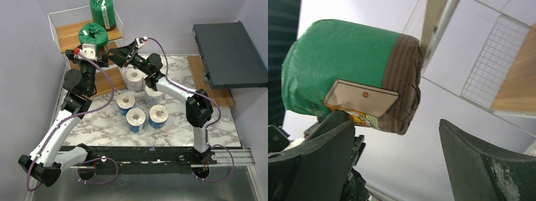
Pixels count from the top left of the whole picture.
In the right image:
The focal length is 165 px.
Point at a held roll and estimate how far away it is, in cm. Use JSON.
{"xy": [348, 58], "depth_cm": 15.2}
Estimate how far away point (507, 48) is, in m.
0.475
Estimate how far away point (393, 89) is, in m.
0.143
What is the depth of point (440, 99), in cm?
57.0
